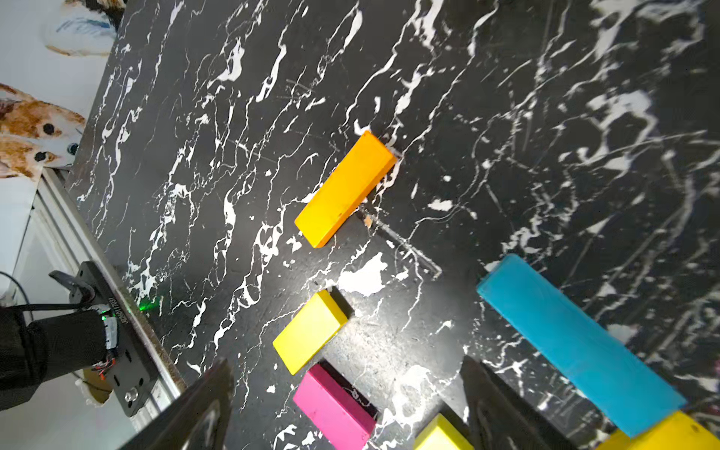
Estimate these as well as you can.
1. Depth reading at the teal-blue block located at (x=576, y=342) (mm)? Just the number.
130
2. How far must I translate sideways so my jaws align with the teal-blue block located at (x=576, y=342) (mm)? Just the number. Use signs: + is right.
117
